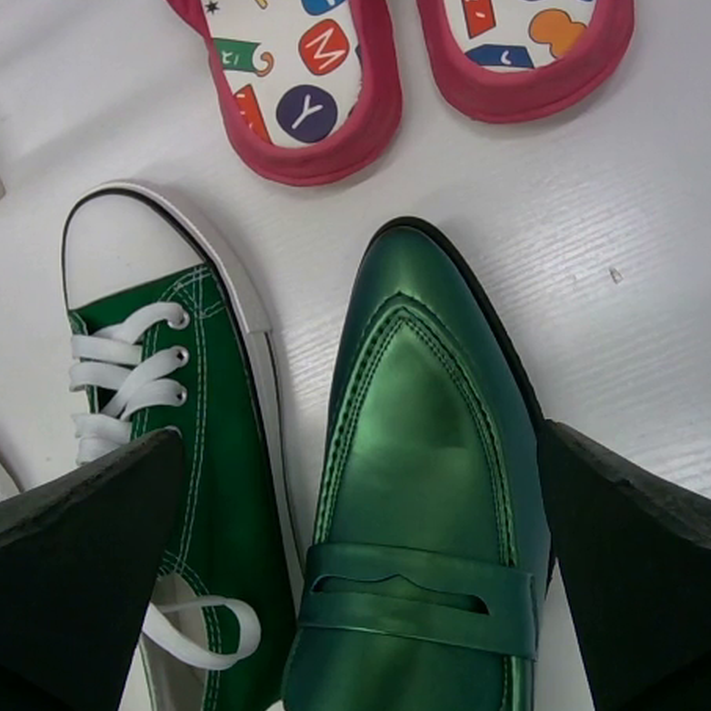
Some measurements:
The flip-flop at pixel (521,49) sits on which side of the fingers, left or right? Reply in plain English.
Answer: To bring the tool in line with the flip-flop at pixel (521,49), nudge it right.
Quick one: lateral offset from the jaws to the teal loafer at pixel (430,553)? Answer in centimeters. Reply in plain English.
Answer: The horizontal offset in the image from the tool tip to the teal loafer at pixel (430,553) is 2.4 cm right.
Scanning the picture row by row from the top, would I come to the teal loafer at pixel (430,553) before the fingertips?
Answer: No.
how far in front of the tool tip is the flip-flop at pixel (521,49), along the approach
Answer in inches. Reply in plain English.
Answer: Along where the gripper points, the separation between its tips and the flip-flop at pixel (521,49) is 6.6 in.
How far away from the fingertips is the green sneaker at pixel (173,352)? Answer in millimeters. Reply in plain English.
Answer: From the end effector fingertips to the green sneaker at pixel (173,352) it is 149 mm.
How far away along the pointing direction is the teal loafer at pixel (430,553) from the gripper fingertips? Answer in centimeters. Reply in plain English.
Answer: Depth-wise, along the approach, the teal loafer at pixel (430,553) lies in front of the fingers by 1.1 cm.
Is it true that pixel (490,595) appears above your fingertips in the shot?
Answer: No.
